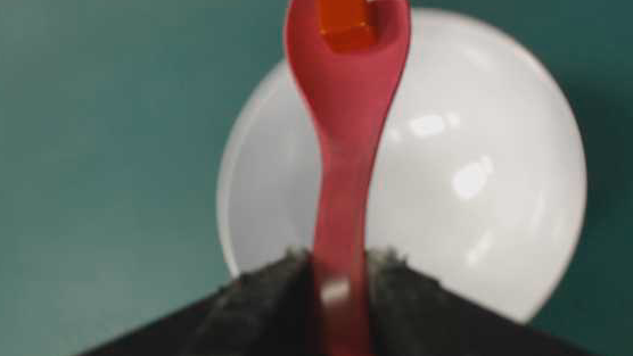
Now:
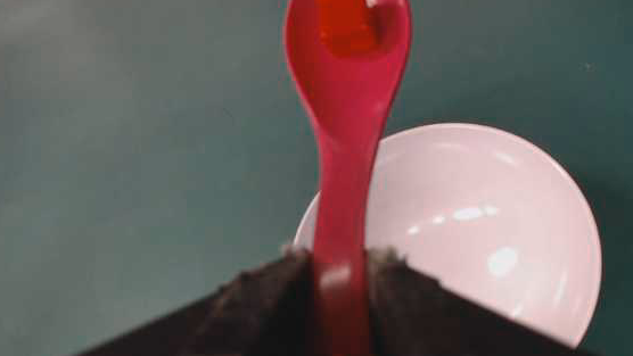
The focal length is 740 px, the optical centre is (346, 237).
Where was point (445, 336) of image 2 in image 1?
on the gripper
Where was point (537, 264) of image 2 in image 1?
[511, 183]
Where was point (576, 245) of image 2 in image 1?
[556, 158]
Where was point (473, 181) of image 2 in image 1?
[434, 86]
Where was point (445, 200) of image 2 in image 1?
[403, 111]
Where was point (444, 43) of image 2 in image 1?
out of view
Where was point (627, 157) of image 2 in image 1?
[616, 54]
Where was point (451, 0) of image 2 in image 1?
out of view
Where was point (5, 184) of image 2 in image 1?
out of view
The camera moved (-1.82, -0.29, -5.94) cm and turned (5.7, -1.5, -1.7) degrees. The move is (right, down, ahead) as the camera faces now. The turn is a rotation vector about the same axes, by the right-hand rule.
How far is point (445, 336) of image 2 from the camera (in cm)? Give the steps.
Same point in image 1: it moves with the camera, so can't triangulate
Estimated depth: about 9.7 cm
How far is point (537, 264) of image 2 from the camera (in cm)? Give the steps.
Same point in image 1: (511, 183)
Lens distortion: small
Corrected for the turn = (511, 183) rotated by (-5.7, 1.5, 1.7) degrees = (532, 262)
Disparity in x = 532 - 537 = -5 px, too small to triangulate
Estimated depth: about 38.4 cm
